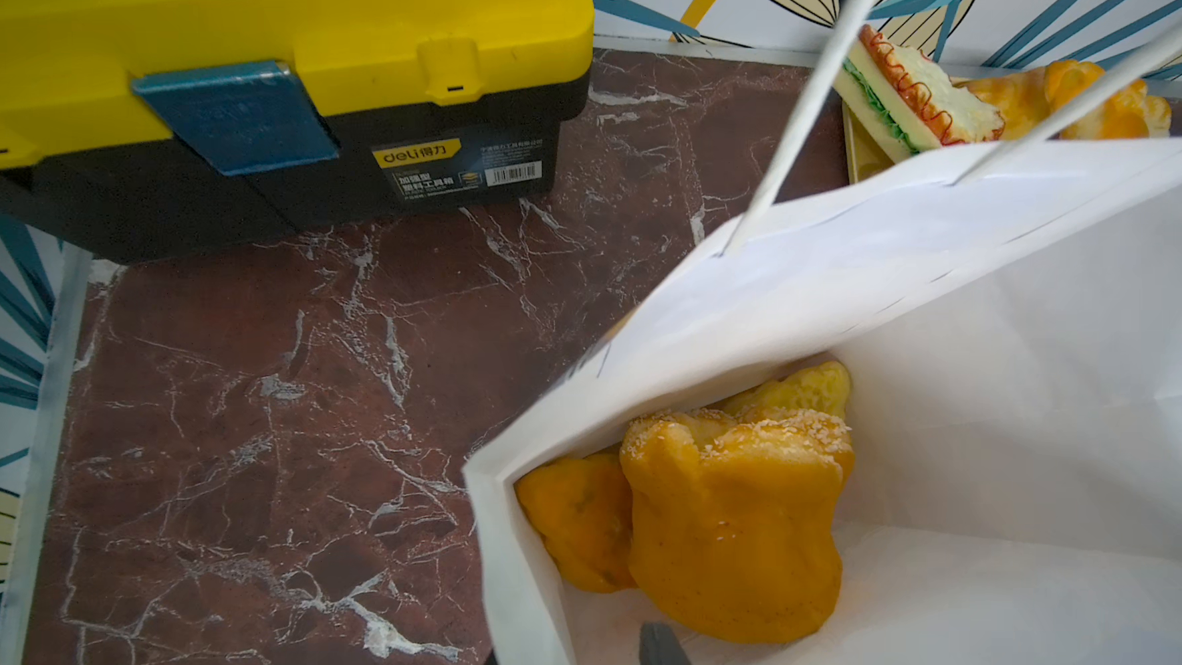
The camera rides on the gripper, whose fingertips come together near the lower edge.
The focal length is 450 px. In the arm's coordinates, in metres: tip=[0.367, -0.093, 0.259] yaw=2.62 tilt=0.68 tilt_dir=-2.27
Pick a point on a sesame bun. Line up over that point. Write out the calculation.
Sesame bun: at (727, 532)
Spot straight below the gripper: (539, 529)
Error right in the picture: about 0.065 m
Error up in the picture: about 0.015 m
Picture right, in the arm's axes = (cos(yaw), sin(yaw)) = (cos(2.62), sin(2.62)) = (-0.867, 0.498)
Picture up, in the arm's axes = (-sin(yaw), cos(yaw)) = (-0.498, -0.867)
Move = error right * picture right + error up * picture up = 0.065 * (-0.867, 0.498) + 0.015 * (-0.498, -0.867) = (-0.064, 0.019) m
Goal = tip + move = (0.367, -0.093) + (-0.064, 0.019) = (0.303, -0.074) m
Distance to move = sqrt((-0.064)^2 + 0.019^2) = 0.067 m
Lined up to begin with (within 0.02 m)? 0.067 >= 0.02, so no
